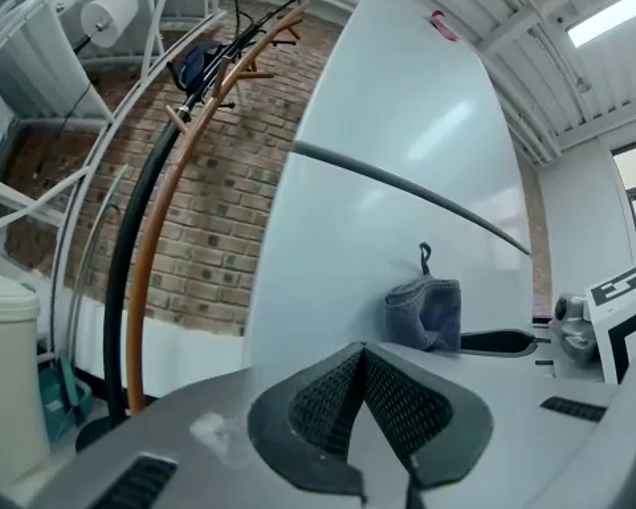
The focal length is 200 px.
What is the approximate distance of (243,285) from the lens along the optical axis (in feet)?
2.370

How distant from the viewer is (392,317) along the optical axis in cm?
13.8

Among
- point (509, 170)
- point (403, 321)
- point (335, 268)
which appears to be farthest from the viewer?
point (509, 170)

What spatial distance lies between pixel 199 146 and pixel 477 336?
101.4 centimetres

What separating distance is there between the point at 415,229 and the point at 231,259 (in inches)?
26.76

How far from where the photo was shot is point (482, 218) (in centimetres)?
22.2

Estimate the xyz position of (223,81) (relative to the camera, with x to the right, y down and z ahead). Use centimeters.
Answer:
(-24.2, -39.6, 37.5)

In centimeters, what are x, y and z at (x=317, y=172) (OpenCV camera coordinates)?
(-0.2, -7.0, 16.6)

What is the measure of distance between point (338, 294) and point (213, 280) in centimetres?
66.8

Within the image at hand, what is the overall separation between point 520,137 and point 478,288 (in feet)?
9.087

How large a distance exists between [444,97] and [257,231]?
69.8 cm

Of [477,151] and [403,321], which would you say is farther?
[477,151]

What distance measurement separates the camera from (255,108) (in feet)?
2.656

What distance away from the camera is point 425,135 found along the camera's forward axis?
212 millimetres

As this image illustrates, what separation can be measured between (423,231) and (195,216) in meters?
0.776

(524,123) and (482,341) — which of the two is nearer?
(482,341)

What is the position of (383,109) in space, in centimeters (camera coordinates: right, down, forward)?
(7.2, -17.5, 19.9)

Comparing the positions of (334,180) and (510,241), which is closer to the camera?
(334,180)

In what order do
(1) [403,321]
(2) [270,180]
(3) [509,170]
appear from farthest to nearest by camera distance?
(2) [270,180], (3) [509,170], (1) [403,321]

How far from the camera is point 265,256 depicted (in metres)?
0.150

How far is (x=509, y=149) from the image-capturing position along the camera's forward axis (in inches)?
12.74

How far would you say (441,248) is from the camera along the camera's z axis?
0.629ft

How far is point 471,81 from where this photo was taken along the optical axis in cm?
31.4
